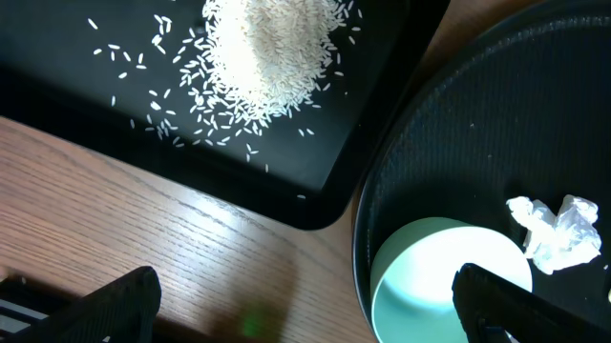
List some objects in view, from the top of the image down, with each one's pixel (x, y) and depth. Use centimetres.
1. white rice pile: [266, 58]; 21.5 cm
2. black baking tray: [82, 72]; 21.0 cm
3. black round tray: [525, 109]; 23.9 cm
4. crumpled white plastic wrapper: [569, 238]; 25.7 cm
5. light green cup: [413, 272]; 26.5 cm

